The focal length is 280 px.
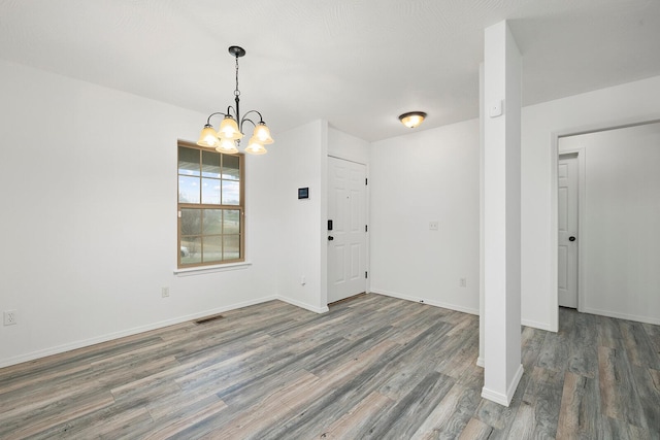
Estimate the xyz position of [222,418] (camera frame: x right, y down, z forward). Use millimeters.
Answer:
(-676, 1248, 1774)

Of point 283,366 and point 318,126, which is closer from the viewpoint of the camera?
point 283,366

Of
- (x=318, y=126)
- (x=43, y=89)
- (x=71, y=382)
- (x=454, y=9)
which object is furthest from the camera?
(x=318, y=126)

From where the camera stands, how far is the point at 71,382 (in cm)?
217

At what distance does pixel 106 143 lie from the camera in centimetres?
291

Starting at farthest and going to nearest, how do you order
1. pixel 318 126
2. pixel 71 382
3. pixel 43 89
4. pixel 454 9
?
pixel 318 126, pixel 43 89, pixel 71 382, pixel 454 9

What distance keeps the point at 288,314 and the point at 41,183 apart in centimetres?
283

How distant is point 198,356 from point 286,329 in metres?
0.94

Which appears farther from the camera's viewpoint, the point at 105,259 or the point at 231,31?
the point at 105,259

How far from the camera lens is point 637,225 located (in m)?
3.38

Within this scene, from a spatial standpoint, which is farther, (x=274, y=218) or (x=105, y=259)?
(x=274, y=218)

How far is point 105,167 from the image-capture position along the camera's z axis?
290 cm

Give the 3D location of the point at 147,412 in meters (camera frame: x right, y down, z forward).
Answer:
(-1.18, 1.25, 1.83)

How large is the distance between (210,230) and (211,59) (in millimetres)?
2147

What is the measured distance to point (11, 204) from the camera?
243cm

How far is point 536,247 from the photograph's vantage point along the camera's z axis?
3191 mm

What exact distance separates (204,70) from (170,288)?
2397mm

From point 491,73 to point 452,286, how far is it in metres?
2.85

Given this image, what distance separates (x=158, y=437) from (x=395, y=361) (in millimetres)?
1789

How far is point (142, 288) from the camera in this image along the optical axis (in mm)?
3115

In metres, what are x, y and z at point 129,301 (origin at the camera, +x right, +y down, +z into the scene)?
(-2.15, 0.87, 3.03)

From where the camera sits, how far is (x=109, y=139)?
2.93m

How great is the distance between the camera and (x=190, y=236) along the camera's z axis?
3.60 meters
